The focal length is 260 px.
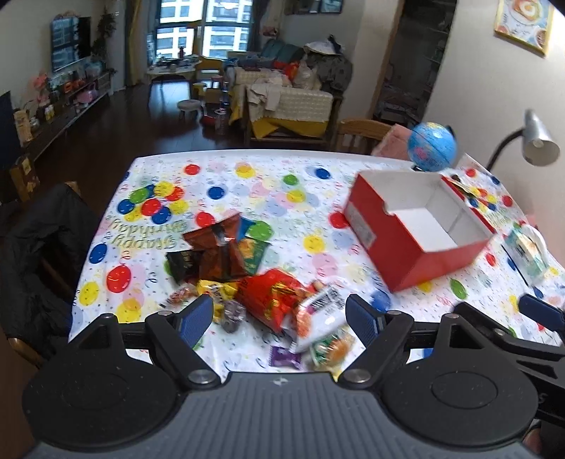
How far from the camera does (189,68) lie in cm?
289.4

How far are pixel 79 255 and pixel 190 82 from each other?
10.711 ft

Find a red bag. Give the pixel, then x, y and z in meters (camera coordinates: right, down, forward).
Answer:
(271, 296), at (-0.010, 0.074, 0.319)

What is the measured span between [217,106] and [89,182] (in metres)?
1.643

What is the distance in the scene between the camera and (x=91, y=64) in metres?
2.534

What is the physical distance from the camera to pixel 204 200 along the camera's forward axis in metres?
0.526

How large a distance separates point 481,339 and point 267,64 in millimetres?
3133

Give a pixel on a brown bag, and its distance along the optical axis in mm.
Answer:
(220, 247), 349 mm

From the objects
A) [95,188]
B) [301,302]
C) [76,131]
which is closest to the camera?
[301,302]

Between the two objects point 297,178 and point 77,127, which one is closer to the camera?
point 297,178

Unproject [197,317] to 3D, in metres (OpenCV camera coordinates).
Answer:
(-0.038, 0.038, 0.114)

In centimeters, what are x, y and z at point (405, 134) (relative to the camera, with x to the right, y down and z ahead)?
(55.4, -44.4, 101.0)

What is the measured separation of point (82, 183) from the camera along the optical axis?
5.350ft

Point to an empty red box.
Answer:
(412, 226)

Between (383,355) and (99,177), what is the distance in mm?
2259

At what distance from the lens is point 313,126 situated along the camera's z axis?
2148 mm

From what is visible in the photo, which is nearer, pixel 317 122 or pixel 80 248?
pixel 80 248

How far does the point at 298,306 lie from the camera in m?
0.329

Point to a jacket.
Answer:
(38,247)

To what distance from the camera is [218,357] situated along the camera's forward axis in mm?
311

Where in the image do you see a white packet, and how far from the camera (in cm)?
[319, 314], 32.8 cm

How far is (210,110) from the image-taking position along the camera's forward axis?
2587 millimetres
